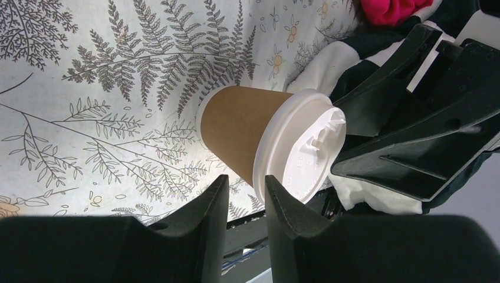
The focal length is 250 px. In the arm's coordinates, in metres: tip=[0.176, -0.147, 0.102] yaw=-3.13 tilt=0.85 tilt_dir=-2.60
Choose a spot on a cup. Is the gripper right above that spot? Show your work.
Cup: pixel (273, 132)
Where the gripper would land: (168, 129)
Offset right in the picture ~ 0.018 m
Offset up in the picture ~ 0.024 m
Picture right, in the arm's axes = (cos(yaw), sin(yaw)) = (cos(-3.13), sin(-3.13)) = (-1.000, -0.012)
Picture up, in the arm's axes = (-sin(yaw), cos(yaw)) = (0.012, -1.000)
Move = offset right * picture right + offset up * picture up = 0.018 * (-1.000, -0.012) + 0.024 * (0.012, -1.000) = (-0.018, -0.024) m
Goal = tip + move = (0.176, -0.147) + (-0.018, -0.024) = (0.158, -0.171) m
Distance to move = sqrt((-0.018)**2 + (-0.024)**2) = 0.030 m
Lined up (within 0.02 m)? 0.030 >= 0.02, so no
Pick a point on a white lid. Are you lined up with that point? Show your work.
White lid: pixel (301, 144)
Where the gripper would land: (168, 129)
Offset right in the picture ~ 0.030 m
Offset up in the picture ~ 0.016 m (measured in the arm's xy plane; from this camera angle, the point appears below the landing spot)
Picture right, in the arm's axes = (cos(yaw), sin(yaw)) = (cos(-3.13), sin(-3.13)) = (-1.000, -0.012)
Picture up, in the arm's axes = (-sin(yaw), cos(yaw)) = (0.012, -1.000)
Move = offset right * picture right + offset up * picture up = 0.030 * (-1.000, -0.012) + 0.016 * (0.012, -1.000) = (-0.030, -0.016) m
Goal = tip + move = (0.176, -0.147) + (-0.030, -0.016) = (0.146, -0.163) m
Distance to move = sqrt((-0.030)**2 + (-0.016)**2) = 0.034 m
Lined up (within 0.02 m)? 0.034 >= 0.02, so no
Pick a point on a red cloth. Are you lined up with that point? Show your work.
Red cloth: pixel (388, 12)
Where the gripper would land: (168, 129)
Offset right in the picture ~ 0.311 m
Offset up in the picture ~ 0.088 m
Picture right, in the arm's axes = (cos(yaw), sin(yaw)) = (cos(-3.13), sin(-3.13)) = (-1.000, -0.012)
Picture up, in the arm's axes = (-sin(yaw), cos(yaw)) = (0.012, -1.000)
Move = offset right * picture right + offset up * picture up = 0.311 * (-1.000, -0.012) + 0.088 * (0.012, -1.000) = (-0.310, -0.092) m
Goal = tip + move = (0.176, -0.147) + (-0.310, -0.092) = (-0.134, -0.239) m
Distance to move = sqrt((-0.310)**2 + (-0.092)**2) = 0.323 m
Lined up (within 0.02 m)? 0.323 >= 0.02, so no
